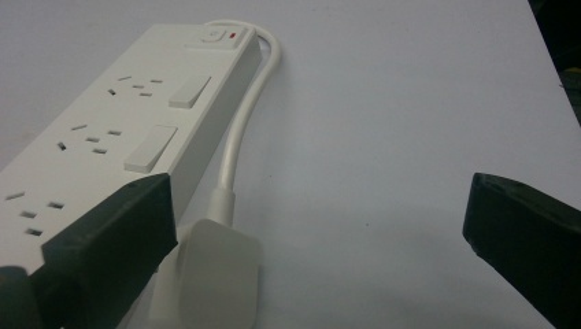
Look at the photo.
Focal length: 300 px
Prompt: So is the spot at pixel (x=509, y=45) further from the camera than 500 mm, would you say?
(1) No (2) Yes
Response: 1

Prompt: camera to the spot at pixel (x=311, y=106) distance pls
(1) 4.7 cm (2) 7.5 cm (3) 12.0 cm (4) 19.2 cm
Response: 4

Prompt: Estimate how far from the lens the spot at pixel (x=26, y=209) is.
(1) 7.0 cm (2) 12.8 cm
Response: 2

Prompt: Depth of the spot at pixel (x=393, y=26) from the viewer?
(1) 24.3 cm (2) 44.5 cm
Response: 1

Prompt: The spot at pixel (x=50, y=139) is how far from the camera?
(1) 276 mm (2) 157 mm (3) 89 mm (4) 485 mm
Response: 2

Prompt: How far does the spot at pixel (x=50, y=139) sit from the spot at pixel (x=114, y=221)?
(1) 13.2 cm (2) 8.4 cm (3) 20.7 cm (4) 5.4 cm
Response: 1

